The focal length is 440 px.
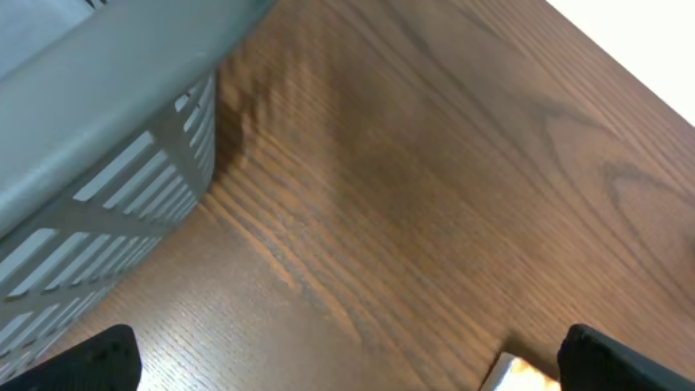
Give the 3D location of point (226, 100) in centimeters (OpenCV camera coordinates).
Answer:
(-9.5, -7.5, 34.3)

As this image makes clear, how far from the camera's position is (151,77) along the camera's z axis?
8.3 cm

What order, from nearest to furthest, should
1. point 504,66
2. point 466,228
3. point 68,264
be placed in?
point 68,264 → point 466,228 → point 504,66

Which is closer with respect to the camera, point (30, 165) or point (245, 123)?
point (30, 165)

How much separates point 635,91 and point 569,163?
0.107 metres

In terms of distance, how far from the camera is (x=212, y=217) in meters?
0.326

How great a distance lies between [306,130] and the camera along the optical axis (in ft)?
1.148

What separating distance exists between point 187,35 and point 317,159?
0.860 feet

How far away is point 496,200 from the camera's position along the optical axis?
367 millimetres

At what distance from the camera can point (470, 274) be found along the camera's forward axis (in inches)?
13.86

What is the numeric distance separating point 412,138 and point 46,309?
0.274m

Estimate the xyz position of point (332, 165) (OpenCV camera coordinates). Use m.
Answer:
(-0.012, -0.024, 0.349)

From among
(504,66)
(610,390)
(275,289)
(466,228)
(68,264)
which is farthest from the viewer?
(504,66)

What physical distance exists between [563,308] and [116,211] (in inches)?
13.50

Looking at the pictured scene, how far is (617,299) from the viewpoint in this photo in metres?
0.370

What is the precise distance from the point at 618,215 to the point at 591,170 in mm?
45

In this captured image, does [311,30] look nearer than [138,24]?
No

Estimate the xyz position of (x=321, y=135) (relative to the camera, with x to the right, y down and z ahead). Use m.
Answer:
(-0.021, -0.048, 0.352)

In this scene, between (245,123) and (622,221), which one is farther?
(622,221)

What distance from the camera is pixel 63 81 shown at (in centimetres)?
8.0

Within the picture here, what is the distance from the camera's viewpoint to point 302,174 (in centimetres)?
34.3

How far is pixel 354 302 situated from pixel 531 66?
0.863 ft

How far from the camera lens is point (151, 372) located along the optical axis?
301mm
